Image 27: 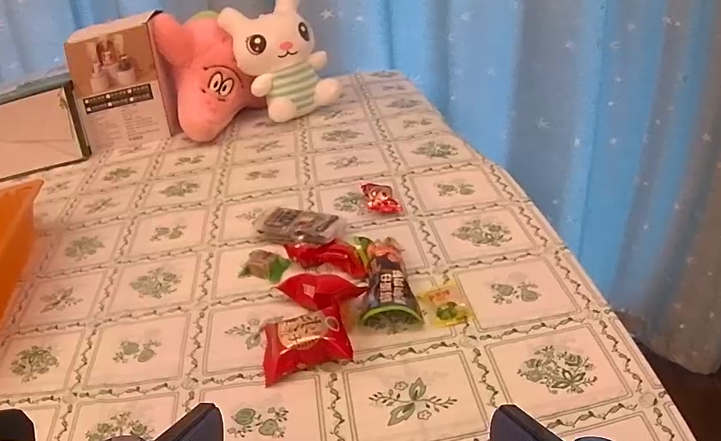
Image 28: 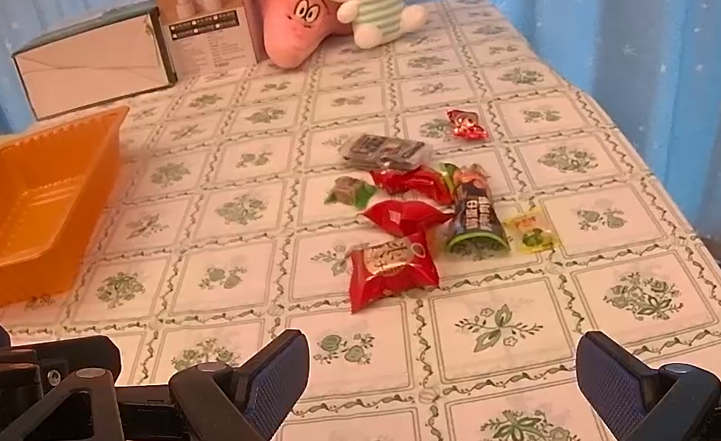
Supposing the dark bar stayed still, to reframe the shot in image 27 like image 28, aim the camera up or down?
down

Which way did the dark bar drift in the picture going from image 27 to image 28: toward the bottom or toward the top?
toward the top

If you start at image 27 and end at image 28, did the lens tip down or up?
down

